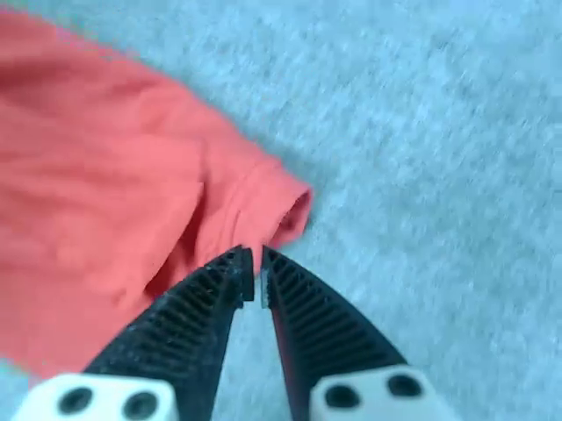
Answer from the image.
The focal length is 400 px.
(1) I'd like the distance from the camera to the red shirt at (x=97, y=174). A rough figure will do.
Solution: Roughly 0.21 metres.
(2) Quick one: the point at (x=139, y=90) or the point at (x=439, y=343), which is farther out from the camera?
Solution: The point at (x=439, y=343) is the farther one.
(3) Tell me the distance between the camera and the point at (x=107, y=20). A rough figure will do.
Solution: Around 0.21 metres.
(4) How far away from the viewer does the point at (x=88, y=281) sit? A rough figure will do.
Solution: Around 0.22 metres.
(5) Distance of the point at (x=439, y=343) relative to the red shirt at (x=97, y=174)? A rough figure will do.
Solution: About 0.23 metres apart.
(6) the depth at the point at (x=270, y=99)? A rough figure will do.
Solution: About 0.22 metres.
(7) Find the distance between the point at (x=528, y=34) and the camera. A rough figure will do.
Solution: Somewhere near 0.23 metres.
